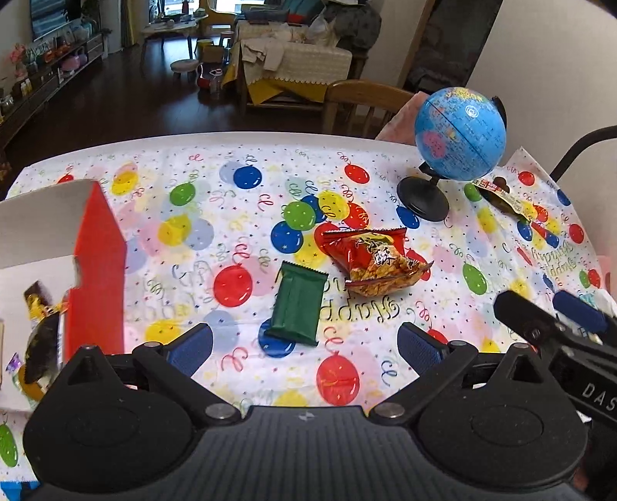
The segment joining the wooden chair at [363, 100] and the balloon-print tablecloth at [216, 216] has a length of 23.3 inches.
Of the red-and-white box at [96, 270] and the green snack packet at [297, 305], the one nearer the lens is the red-and-white box.
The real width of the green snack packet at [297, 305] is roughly 1.9 inches.
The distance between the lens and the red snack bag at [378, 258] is 11.1 inches.
